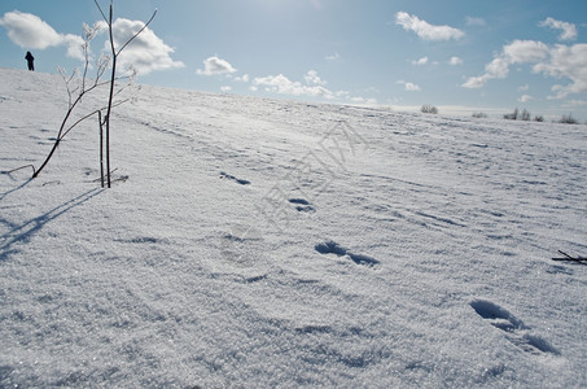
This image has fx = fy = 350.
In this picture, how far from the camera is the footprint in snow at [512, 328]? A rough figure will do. 39 inches.
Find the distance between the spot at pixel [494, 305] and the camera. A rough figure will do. 42 inches.
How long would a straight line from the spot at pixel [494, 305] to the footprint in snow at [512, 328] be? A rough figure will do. 3 inches.
